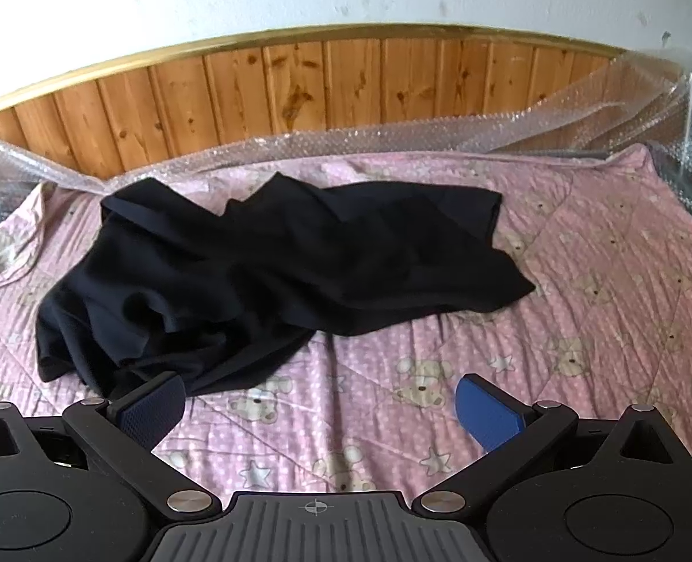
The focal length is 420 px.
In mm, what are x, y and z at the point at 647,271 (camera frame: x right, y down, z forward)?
(431, -14, 501)

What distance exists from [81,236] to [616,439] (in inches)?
27.23

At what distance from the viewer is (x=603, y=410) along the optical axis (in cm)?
36.8

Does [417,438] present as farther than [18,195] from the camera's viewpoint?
No

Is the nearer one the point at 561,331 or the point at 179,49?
the point at 561,331

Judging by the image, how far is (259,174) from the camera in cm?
64.6

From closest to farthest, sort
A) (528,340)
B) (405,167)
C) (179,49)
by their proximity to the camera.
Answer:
(528,340), (179,49), (405,167)

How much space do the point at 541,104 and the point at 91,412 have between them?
756 millimetres

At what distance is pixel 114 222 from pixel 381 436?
34.0 cm

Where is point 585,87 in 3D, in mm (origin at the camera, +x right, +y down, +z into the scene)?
(427, -339, 618)

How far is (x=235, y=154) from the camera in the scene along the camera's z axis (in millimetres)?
660

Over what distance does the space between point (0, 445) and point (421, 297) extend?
0.43 m

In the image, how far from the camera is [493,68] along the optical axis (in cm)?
61.2

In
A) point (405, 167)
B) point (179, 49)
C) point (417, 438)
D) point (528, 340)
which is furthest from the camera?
point (405, 167)

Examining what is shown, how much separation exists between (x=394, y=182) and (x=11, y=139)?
0.68 metres

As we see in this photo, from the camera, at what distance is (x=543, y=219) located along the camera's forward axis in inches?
22.59

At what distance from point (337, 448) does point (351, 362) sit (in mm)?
93

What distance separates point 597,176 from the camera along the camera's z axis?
0.66 metres

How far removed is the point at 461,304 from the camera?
461mm

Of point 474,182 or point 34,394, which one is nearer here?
point 34,394

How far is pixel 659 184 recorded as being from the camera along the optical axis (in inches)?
25.22

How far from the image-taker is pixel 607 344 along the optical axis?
423 mm

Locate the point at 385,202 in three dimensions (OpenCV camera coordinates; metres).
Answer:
(0.056, -0.108, 0.589)
